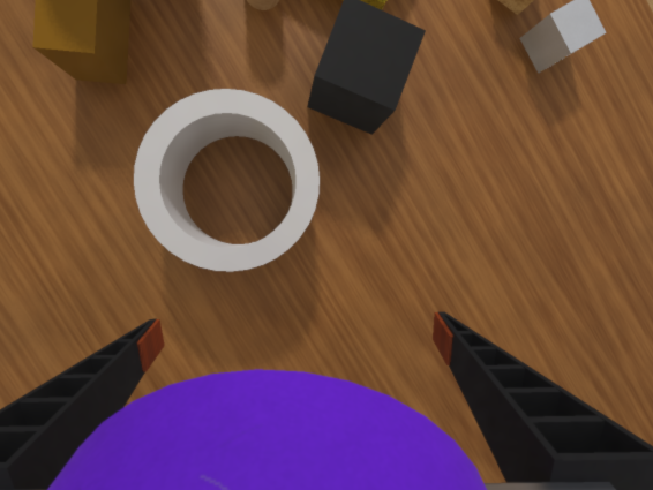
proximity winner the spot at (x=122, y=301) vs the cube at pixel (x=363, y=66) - the cube at pixel (x=363, y=66)
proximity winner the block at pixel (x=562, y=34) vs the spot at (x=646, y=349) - the block at pixel (x=562, y=34)
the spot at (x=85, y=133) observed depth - 23 centimetres
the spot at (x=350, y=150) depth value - 25 centimetres
